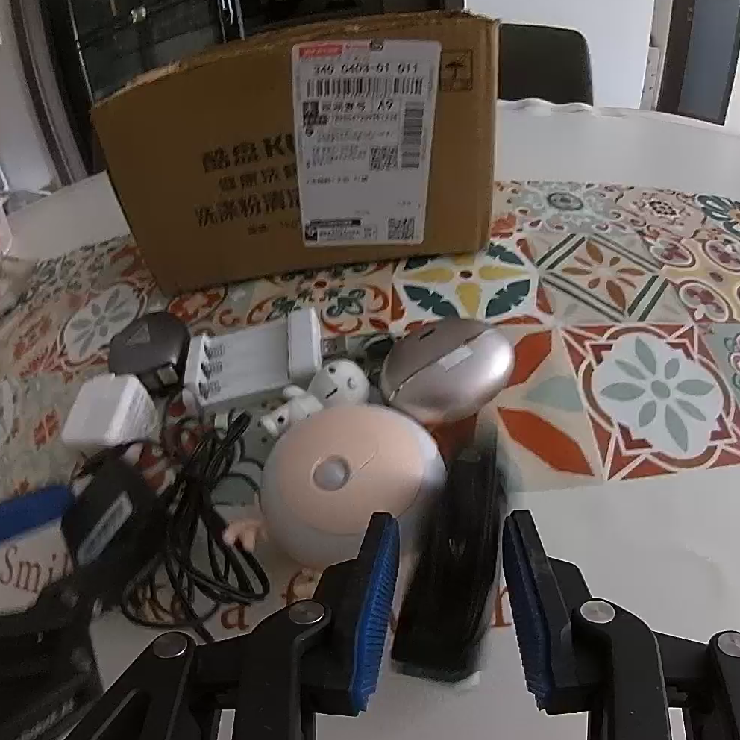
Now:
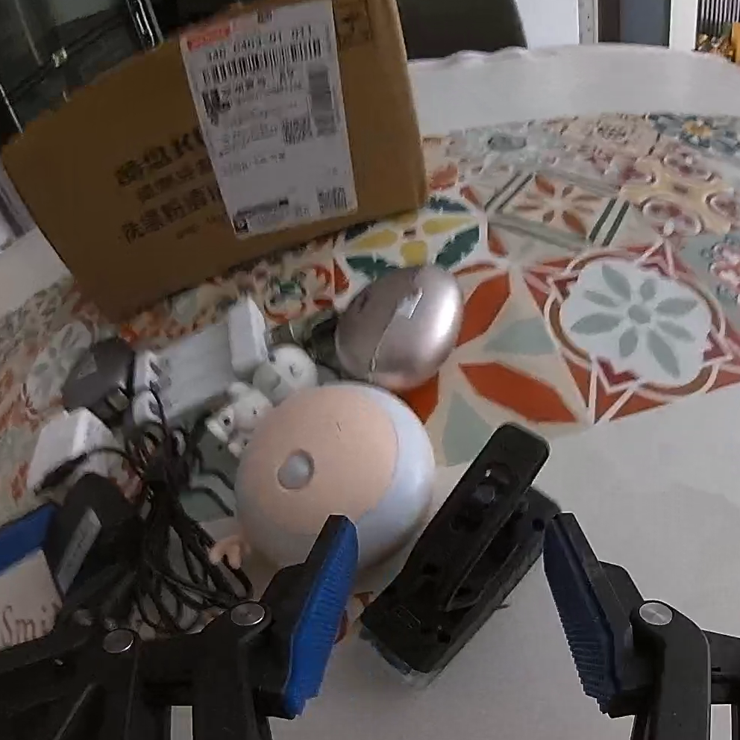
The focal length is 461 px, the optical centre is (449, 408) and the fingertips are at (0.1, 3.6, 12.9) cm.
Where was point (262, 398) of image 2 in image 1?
[317, 404]
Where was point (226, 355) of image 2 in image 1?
[283, 357]
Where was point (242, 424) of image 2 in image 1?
[293, 424]
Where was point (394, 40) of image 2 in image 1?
[489, 95]
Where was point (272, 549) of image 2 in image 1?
[294, 542]
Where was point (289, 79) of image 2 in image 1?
[387, 109]
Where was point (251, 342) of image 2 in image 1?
[310, 350]
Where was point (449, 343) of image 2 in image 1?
[493, 388]
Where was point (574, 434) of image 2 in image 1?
[588, 486]
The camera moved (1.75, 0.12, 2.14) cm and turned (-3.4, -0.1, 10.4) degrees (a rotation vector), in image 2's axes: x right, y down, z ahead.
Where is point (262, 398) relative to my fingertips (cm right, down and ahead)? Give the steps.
In image 1: (317, 404)
Lens distortion: too large to triangulate
Estimated depth: about 17.5 cm
Right of the camera: about -7.6 cm
Down from the camera: about -0.4 cm
Offset = (right, down, depth) - fingertips = (-7.6, -0.4, 17.5) - (0.1, 3.6, 12.9) = (-7.7, -4.0, 4.6) cm
Would the fingertips close on that exact spot? no
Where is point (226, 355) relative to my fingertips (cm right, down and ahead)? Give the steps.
In image 1: (283, 357)
Lens distortion: too large to triangulate
Estimated depth: about 20.9 cm
Right of the camera: about -11.1 cm
Down from the camera: about -2.6 cm
Offset = (right, down, depth) - fingertips = (-11.1, -2.6, 20.9) - (0.1, 3.6, 12.9) = (-11.2, -6.2, 8.0) cm
Would the fingertips close on that exact spot? no
